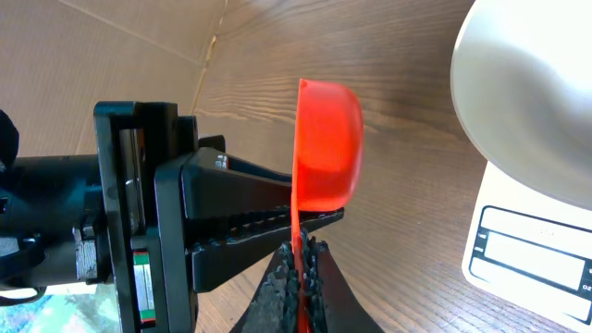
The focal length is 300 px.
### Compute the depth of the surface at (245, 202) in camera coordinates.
Approx. 4.8 inches.

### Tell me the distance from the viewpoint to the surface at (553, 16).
Approx. 7.3 inches.

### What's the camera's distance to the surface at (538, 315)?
Approx. 8.0 inches.

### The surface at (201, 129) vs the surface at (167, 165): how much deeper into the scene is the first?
Approx. 23.9 inches.

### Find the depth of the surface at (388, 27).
Approx. 14.1 inches.

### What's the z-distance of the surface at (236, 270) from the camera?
Approx. 4.9 inches.

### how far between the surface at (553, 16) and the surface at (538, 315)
Approx. 7.7 inches.

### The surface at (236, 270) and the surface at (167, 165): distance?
Approx. 2.0 inches.

